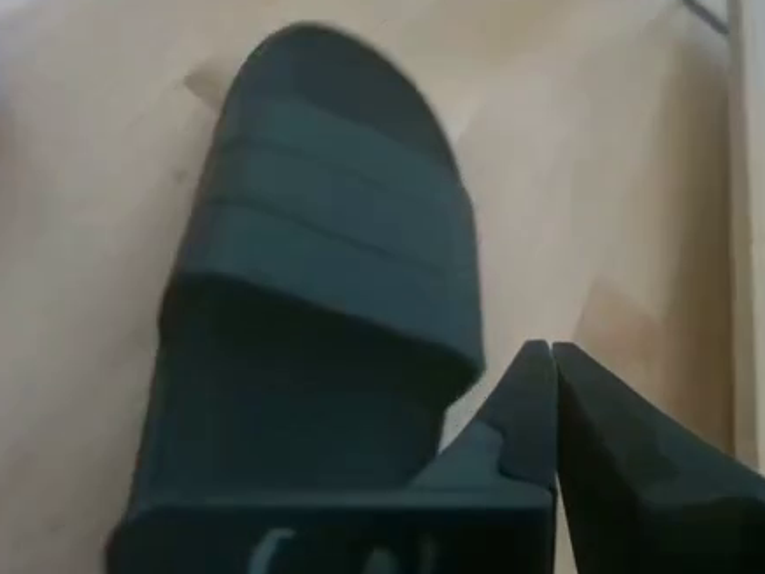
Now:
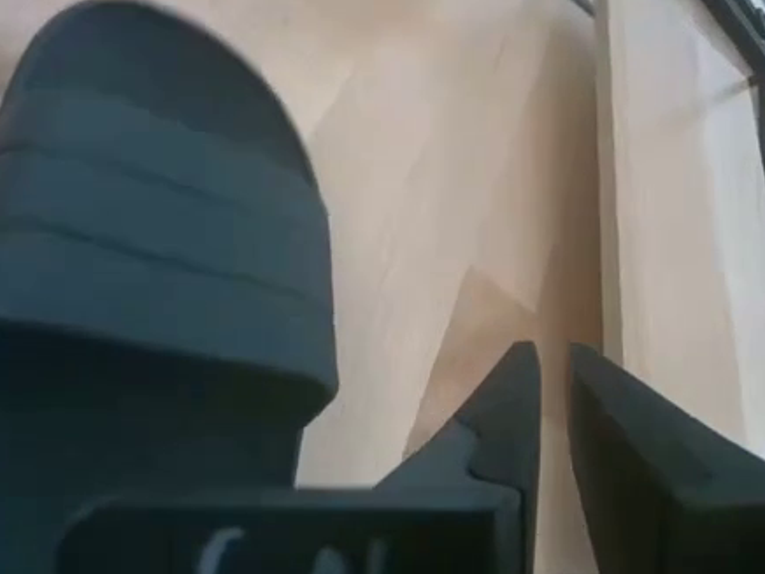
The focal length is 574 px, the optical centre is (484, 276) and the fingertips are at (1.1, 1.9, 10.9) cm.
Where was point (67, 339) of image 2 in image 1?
[272, 300]
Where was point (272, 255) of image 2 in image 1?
[427, 238]
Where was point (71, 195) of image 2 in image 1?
[278, 181]
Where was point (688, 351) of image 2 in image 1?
out of view
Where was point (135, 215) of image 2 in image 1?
[323, 198]
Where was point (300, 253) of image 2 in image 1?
[451, 239]
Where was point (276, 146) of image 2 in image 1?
[434, 144]
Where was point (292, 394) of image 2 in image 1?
[439, 367]
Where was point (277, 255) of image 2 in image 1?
[431, 238]
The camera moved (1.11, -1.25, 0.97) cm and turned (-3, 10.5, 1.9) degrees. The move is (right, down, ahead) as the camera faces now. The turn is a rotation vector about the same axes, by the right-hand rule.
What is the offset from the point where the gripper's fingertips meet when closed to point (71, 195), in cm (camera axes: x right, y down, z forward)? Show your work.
In image 1: (278, 181)
Lens distortion: small
With the camera's turn undone = (278, 181) rotated by (3, -10.5, -1.9) degrees = (142, 149)
Shift in x = 142 - 71 = 71 px
Pixels from centre = 142 - 484 = -342 px
Depth = (focal length · move right - pixels from centre · move ahead) / shift = (574 · 1.11 - (-342) · 0.97) / 71 = (637.14 - (-331.74)) / 71 = 968.88 / 71 = 13.6 cm
Right of the camera = (x - centre x) · depth / focal length = (71 - 484) · 13.6 / 574 = -9.8 cm
Down from the camera = (y - centre y) · depth / focal length = (195 - 276) · 13.6 / 574 = -1.9 cm
Offset = (right, down, depth) - fingertips = (-9.8, -1.9, 13.6) - (1.1, 1.9, 10.9) = (-10.9, -3.8, 2.7) cm
Between the fingers? no
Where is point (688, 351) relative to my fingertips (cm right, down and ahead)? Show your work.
In image 1: out of view, so can't triangulate
Depth by eye ≈ 31.0 cm
Right of the camera = (x - centre x) · depth / focal length = (688 - 484) · 31.0 / 574 = 11.0 cm
Down from the camera = (y - centre y) · depth / focal length = (351 - 276) · 31.0 / 574 = 4.1 cm
Offset = (right, down, depth) - fingertips = (11.0, 4.1, 31.0) - (1.1, 1.9, 10.9) = (9.9, 2.2, 20.1) cm
Between the fingers? no
